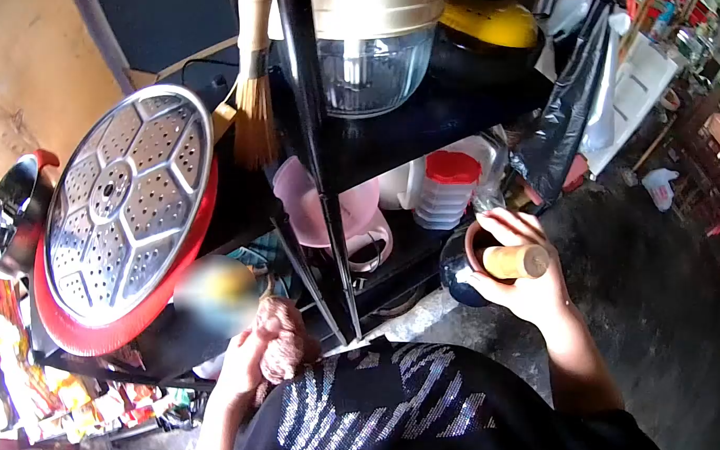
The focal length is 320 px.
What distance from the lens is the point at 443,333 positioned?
1.39 metres

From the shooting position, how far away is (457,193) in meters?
0.67

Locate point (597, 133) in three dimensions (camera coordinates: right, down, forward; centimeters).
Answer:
(41.6, -17.0, 44.0)

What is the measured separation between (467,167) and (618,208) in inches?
73.94

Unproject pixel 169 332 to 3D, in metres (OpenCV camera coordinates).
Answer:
(-0.460, 0.250, 0.646)

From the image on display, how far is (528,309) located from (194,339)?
67.3 centimetres

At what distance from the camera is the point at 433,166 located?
62.7 cm

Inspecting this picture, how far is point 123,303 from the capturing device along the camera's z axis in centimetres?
24.6

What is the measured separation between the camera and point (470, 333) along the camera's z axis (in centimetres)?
139.8

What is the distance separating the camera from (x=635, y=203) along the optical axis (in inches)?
67.55

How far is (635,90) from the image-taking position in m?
1.21

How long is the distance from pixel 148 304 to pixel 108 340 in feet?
0.20

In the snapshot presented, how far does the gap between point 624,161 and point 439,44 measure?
2.15 m

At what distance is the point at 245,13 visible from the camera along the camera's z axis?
0.23 meters

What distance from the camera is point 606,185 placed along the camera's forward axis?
174.2 centimetres

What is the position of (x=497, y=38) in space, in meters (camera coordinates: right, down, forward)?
(0.189, -0.267, 0.369)
